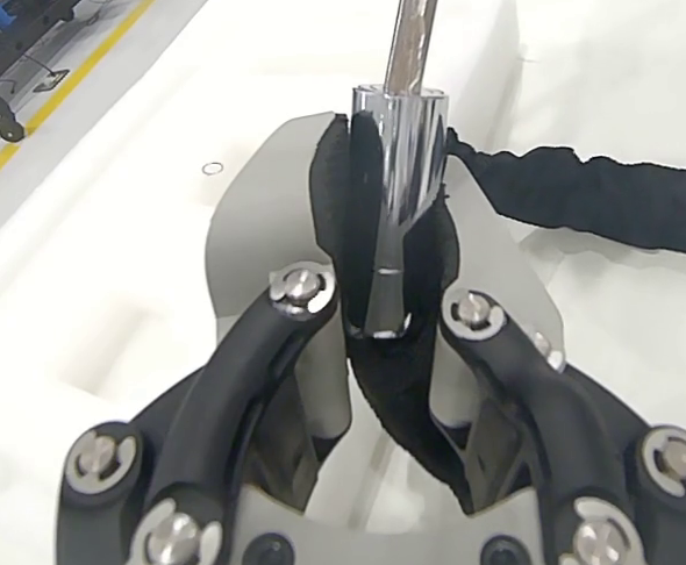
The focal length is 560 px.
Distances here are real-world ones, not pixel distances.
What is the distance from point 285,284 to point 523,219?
0.159 metres

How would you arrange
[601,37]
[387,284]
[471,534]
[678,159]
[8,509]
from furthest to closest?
[601,37] > [678,159] > [8,509] > [387,284] > [471,534]

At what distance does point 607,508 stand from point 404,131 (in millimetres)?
71

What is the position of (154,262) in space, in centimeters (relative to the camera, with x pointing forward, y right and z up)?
(25.4, -8.3, 0.9)

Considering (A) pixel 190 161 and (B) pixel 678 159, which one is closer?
(B) pixel 678 159

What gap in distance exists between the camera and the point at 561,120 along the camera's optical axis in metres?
0.266

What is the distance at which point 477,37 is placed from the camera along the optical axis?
0.260 m

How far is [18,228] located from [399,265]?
0.874 ft

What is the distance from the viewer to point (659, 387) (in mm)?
184

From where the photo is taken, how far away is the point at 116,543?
0.071 m

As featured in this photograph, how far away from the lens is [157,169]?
297 millimetres

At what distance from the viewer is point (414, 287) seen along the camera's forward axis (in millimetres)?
116

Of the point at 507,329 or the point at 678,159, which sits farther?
the point at 678,159

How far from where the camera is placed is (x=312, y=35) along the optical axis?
0.325 meters

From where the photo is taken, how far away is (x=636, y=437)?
77 millimetres

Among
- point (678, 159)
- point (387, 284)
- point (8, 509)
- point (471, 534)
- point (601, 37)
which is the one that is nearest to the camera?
point (471, 534)

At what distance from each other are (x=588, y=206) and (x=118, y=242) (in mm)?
212

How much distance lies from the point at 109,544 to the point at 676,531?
6.6cm

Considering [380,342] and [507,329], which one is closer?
[507,329]

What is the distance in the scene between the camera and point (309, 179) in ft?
0.352

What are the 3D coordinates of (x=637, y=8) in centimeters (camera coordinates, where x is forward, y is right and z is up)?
(29.1, 17.5, 15.9)

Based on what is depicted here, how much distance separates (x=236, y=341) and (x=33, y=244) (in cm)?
25.4

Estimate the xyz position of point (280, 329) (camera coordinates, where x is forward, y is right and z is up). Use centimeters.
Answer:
(8.4, -0.9, -0.6)
